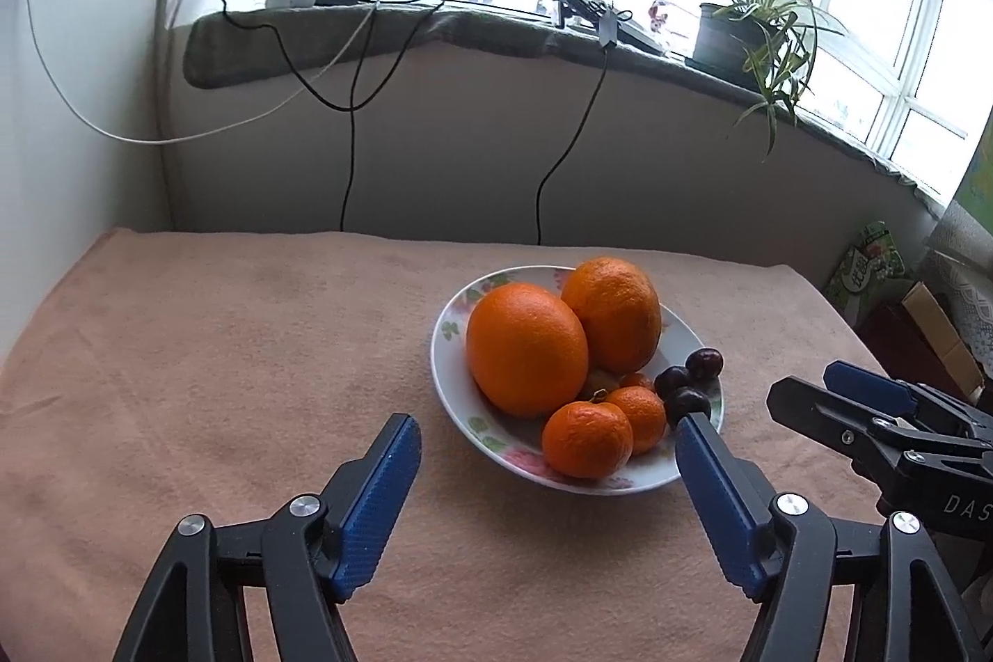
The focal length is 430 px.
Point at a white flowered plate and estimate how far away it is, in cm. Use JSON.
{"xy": [512, 441], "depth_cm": 20.7}
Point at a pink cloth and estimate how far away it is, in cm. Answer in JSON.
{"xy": [187, 372], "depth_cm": 19.5}
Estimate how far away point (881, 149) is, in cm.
148.7
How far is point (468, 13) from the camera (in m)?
0.37
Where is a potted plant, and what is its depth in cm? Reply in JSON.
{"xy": [756, 40], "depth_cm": 44.1}
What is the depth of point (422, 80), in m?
0.39
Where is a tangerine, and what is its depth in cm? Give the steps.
Location: (523, 344)
Edges: (473, 378), (578, 319)
Size in the image = sqrt((578 - 473)**2 + (378 - 319)**2) = 120 px
True size ~ 6.2 cm
Depth = focal length * true size / size in the image = 430 * 6.2 / 120 = 22.2 cm
